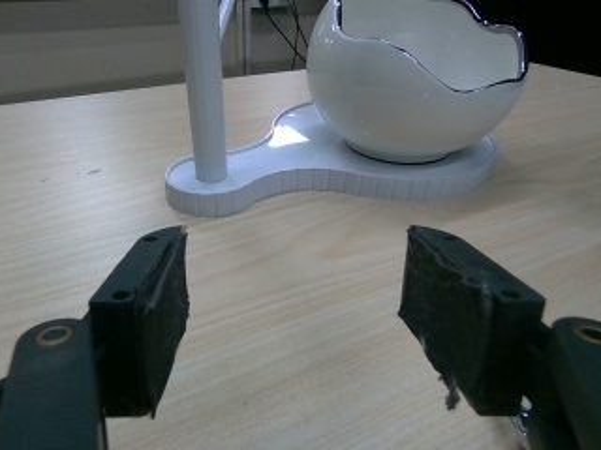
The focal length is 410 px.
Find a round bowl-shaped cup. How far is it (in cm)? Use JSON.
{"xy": [416, 70], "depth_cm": 20.8}
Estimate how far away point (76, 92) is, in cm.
142.2
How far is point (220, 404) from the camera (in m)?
0.138
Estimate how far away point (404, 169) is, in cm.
25.8
